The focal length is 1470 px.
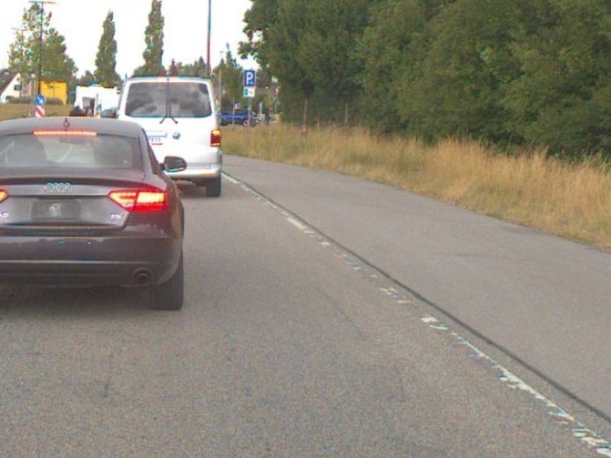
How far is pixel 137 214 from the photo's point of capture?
10.2 m

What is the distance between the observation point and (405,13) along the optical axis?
5152 cm

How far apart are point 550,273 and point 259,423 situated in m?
8.08

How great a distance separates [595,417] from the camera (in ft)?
25.2

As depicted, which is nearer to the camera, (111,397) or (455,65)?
(111,397)

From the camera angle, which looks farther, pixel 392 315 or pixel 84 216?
pixel 392 315

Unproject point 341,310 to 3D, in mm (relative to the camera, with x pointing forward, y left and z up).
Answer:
(11308, -261, -579)

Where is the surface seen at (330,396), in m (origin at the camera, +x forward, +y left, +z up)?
(7.89, -0.12, -0.84)

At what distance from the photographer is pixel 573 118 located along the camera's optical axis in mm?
34840

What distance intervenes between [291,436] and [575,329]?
14.2ft

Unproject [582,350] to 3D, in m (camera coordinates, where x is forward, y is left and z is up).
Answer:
(9.86, -1.78, -0.74)

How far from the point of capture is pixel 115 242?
33.2 feet

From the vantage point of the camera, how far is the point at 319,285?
12823 millimetres

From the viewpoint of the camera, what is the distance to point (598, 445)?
6962 millimetres

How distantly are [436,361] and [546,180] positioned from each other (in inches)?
747

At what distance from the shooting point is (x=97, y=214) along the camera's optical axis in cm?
1014

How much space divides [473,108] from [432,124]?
11.0 feet

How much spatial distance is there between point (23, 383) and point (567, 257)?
32.5ft

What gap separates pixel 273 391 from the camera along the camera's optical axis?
809 centimetres

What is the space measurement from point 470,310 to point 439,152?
24.1 metres

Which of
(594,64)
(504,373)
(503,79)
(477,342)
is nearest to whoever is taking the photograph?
(504,373)

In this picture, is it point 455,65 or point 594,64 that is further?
point 455,65

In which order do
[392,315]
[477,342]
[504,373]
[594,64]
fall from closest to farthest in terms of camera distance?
[504,373]
[477,342]
[392,315]
[594,64]
